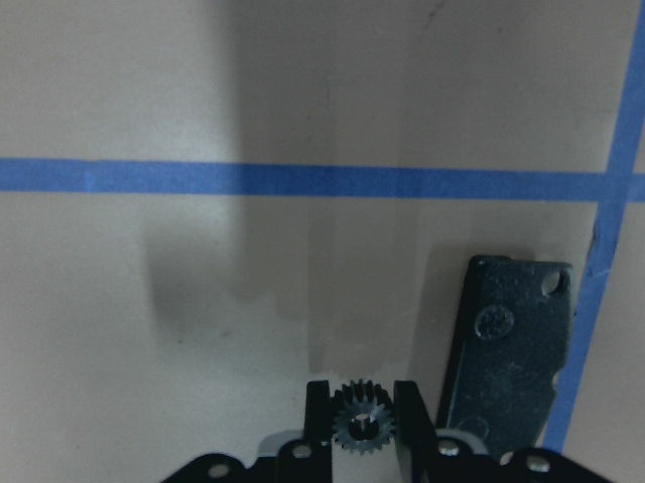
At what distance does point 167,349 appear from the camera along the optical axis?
16.2 cm

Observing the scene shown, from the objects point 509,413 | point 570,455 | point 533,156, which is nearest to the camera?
point 533,156

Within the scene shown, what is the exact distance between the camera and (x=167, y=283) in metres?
0.15

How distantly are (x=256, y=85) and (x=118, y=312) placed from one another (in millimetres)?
87

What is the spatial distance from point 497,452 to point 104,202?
0.17 meters

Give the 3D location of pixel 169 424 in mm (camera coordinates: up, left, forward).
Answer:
(-68, 58, 172)

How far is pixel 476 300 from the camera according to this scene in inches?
6.30

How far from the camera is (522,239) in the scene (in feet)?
0.54

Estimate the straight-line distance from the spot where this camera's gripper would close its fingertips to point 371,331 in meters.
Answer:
0.03

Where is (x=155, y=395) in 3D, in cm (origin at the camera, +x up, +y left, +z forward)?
(-5.6, 6.2, 16.8)

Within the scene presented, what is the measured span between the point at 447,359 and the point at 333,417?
2.07 inches

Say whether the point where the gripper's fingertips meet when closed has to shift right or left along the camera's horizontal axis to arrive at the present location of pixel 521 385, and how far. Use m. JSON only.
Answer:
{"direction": "right", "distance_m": 0.061}

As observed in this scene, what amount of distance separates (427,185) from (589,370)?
0.349ft

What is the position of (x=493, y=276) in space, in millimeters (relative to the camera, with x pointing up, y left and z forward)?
(-12, -56, 158)

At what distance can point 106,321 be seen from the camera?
15.6 centimetres

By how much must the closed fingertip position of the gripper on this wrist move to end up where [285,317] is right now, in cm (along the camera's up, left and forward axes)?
(3.1, 2.6, 0.3)

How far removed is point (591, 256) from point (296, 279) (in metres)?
0.11

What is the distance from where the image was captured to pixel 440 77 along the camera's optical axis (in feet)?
0.47

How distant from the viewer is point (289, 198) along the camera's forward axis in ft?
0.49

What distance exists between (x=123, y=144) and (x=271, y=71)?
5.0cm

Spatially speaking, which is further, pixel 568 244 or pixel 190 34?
pixel 568 244

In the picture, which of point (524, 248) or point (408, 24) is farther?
point (524, 248)

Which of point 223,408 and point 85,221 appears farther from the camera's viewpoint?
point 223,408

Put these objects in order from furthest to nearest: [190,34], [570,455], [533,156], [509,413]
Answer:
[570,455]
[509,413]
[533,156]
[190,34]

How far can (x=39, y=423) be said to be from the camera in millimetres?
166

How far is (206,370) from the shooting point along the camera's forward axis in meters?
0.17

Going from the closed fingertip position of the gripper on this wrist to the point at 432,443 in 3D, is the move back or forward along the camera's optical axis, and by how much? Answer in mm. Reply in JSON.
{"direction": "back", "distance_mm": 44}
